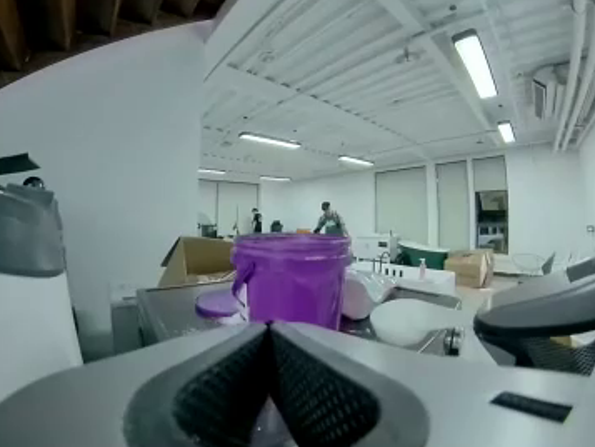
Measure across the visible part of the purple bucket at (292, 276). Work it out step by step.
Real span ≈ 13.3 cm
Edge pixels: (236, 272), (342, 283)
Span in pixels = √((342 - 236)² + (283 - 272)²) = 107 px
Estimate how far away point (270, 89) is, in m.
2.777
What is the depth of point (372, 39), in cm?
192.6
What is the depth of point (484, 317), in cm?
11.5
